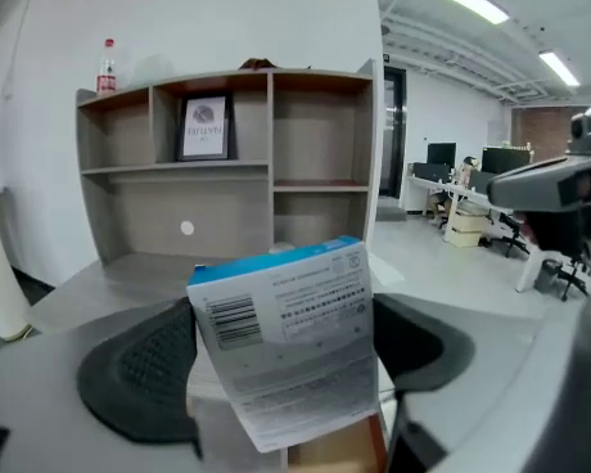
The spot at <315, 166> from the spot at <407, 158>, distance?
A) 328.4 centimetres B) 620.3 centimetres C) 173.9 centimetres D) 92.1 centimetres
A
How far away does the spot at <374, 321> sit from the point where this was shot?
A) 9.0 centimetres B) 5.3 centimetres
A
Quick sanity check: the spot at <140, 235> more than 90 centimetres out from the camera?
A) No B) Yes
A
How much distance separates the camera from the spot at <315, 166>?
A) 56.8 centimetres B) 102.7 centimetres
A
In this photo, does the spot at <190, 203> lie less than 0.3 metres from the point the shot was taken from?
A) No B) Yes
A
